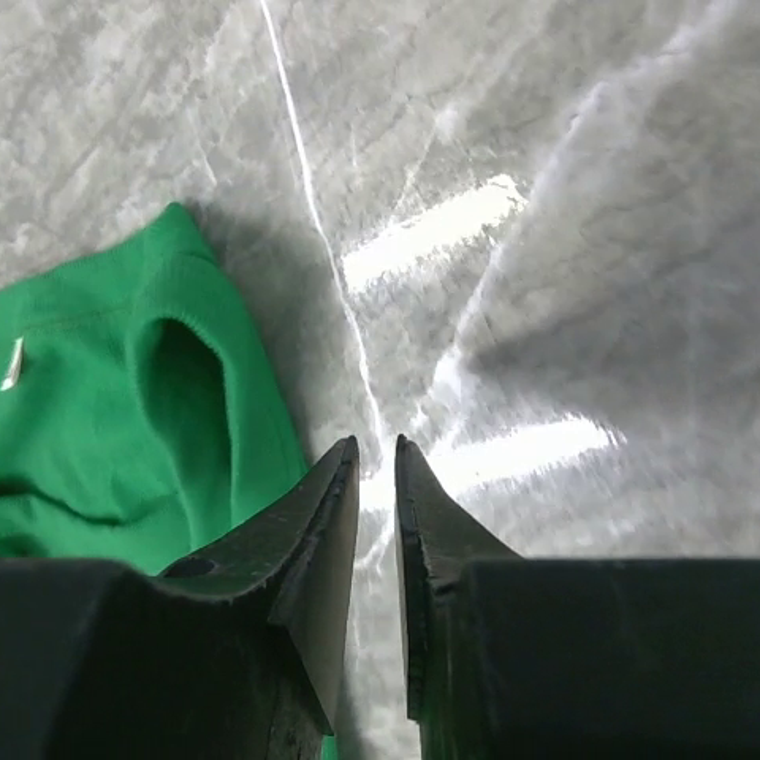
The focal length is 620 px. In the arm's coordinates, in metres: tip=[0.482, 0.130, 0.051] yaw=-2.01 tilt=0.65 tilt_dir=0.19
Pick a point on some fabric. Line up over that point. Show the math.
Fabric: pixel (168, 352)
Where the gripper would land: (429, 401)
Gap right in the image ≈ -0.069 m
Gap up in the image ≈ 0.014 m
Image right, in the arm's axes = (cos(yaw), sin(yaw)) = (cos(-2.01), sin(-2.01)) = (-0.425, -0.905)
Image up, in the arm's axes = (-sin(yaw), cos(yaw)) = (0.905, -0.425)
Move = gap right × image right + gap up × image up = -0.069 × (-0.425, -0.905) + 0.014 × (0.905, -0.425) = (0.042, 0.056) m
New position = tip + move = (0.482, 0.130) + (0.042, 0.056) = (0.524, 0.186) m
Length of the move = √(0.042² + 0.056²) = 0.070 m
Lined up already (within 0.02 m)? 0.070 ≥ 0.02, so no
